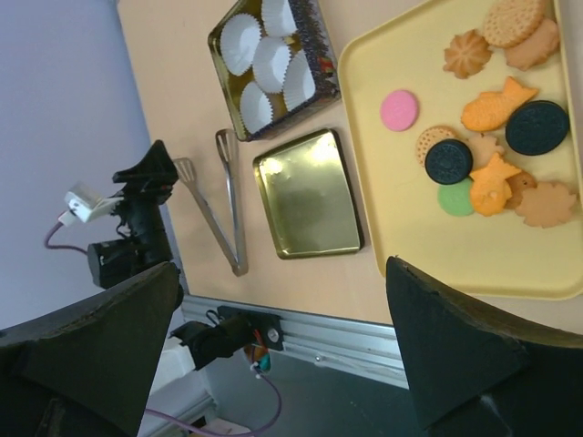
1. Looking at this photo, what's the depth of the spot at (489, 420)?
73 mm
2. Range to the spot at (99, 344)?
89 mm
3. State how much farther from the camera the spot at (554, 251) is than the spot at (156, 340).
206 mm
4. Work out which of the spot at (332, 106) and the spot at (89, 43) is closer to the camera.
the spot at (332, 106)
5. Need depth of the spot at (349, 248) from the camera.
503 mm
